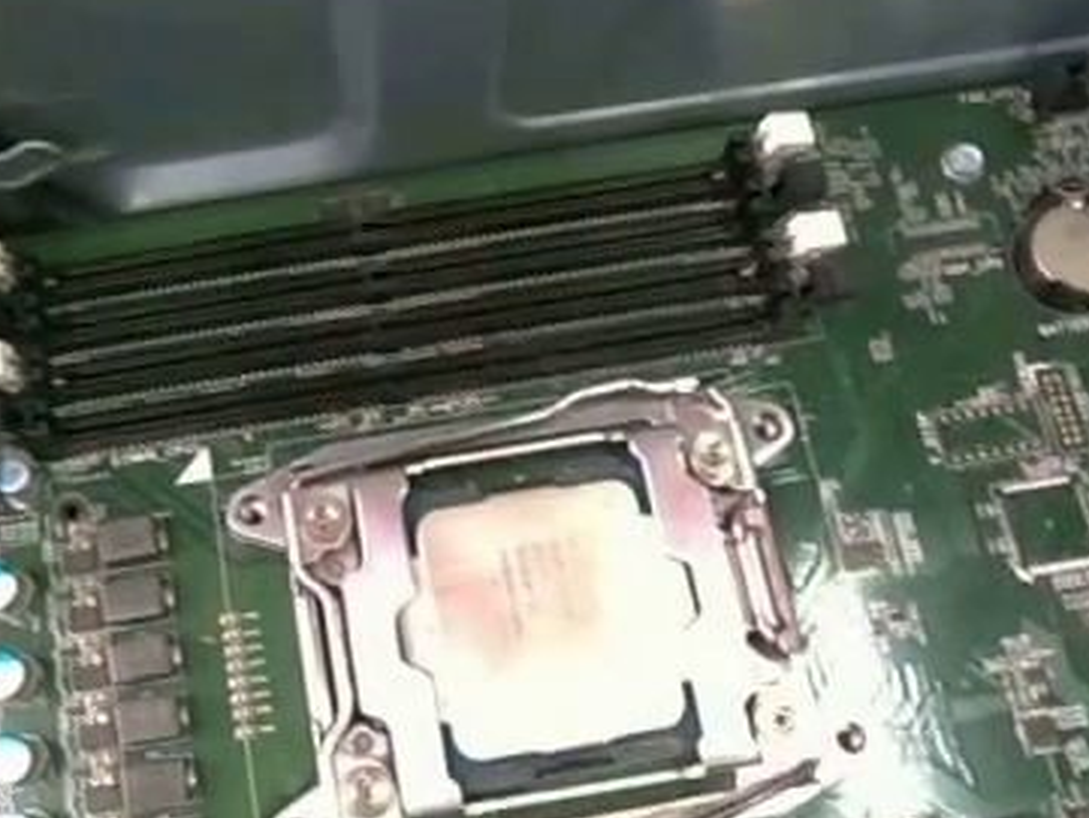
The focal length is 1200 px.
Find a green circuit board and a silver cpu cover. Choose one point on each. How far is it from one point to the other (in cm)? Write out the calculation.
Green circuit board: at (1000, 484), depth ≈ 21.4 cm
Silver cpu cover: at (544, 599), depth ≈ 20.1 cm
Offset across the image ≈ 8.6 cm
Depth offset = 21.4 - 20.1 = 1.3 cm
Distance = sqrt(offset across the image^2 + depth offset^2) = sqrt(8.6^2 + 1.3^2) = 8.7 cm
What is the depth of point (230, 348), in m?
0.219
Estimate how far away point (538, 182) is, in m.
0.231
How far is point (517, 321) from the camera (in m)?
0.220
